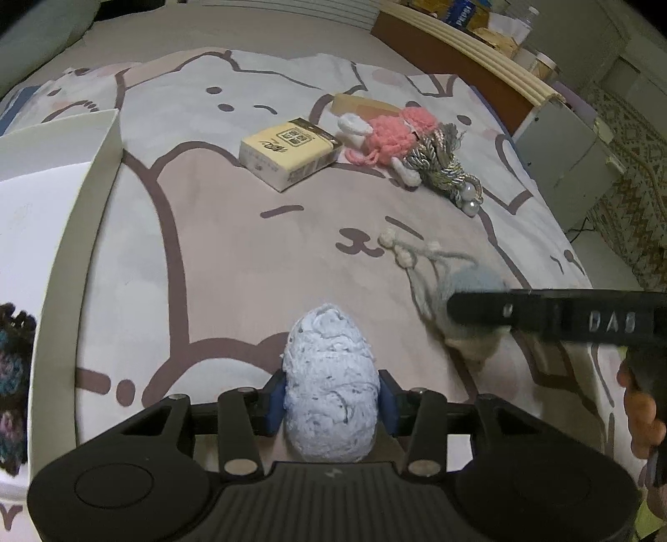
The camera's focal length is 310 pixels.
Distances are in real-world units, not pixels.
(1) distance the point at (x=84, y=386) and the point at (x=371, y=367)
Solution: 152 mm
(2) distance the point at (x=104, y=286) and the point at (x=213, y=314)
Solution: 76 mm
(3) distance the point at (x=330, y=294) and the point at (x=116, y=219)
Solution: 164 mm
(4) the point at (x=330, y=294) vs the point at (x=282, y=373), which is further away
Solution: the point at (x=330, y=294)
(5) Where along the depth axis is the point at (x=213, y=314), counting from the camera?
Solution: 167 mm
(6) Which is nearer in depth, the point at (x=104, y=286) or the point at (x=371, y=367)?
Solution: the point at (x=371, y=367)
(7) what depth is the point at (x=84, y=386) at
Solution: 124 mm
